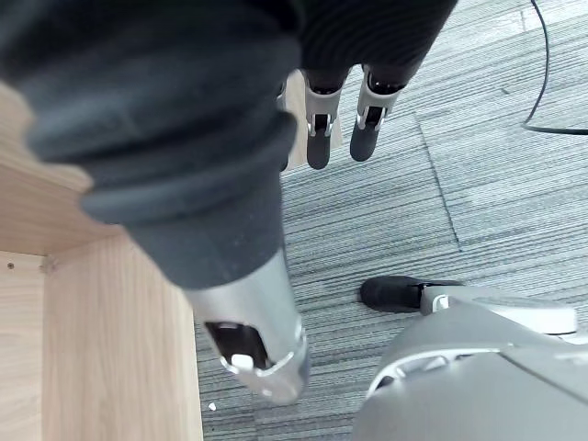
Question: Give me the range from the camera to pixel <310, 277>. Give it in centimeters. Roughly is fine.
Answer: Roughly 60 centimeters

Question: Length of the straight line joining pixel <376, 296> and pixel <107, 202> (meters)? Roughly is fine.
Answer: Roughly 0.54 meters

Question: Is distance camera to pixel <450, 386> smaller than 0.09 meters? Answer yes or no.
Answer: No

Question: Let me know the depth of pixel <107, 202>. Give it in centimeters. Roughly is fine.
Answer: Roughly 6 centimeters

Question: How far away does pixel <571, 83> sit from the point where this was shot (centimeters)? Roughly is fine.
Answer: Roughly 54 centimeters

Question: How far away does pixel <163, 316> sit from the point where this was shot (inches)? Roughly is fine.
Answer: Roughly 23 inches

